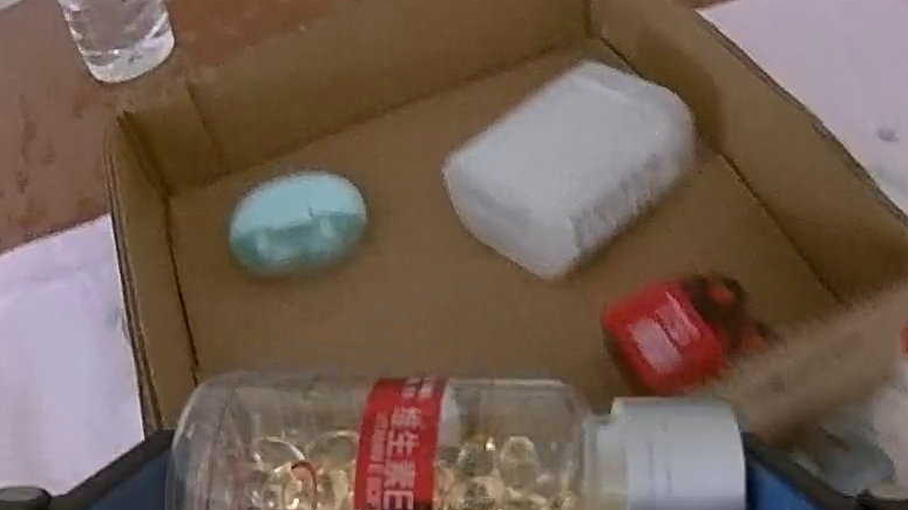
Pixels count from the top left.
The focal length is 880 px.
Input: Would rotating the camera to the right push the teal oval case at [302, 223] further from the centre of view?
Output: yes
Input: Which vertical edge of the picture, left or right, is nearest to the teal oval case at [302, 223]?
Output: left
Input: Turning the picture 90 degrees clockwise into portrait, which half would hold the white container at [601, 143], the top or bottom?
Output: bottom
Input: Suppose the left side of the image were blacked out. Would the part of the white container at [601, 143] be hidden?
Output: no
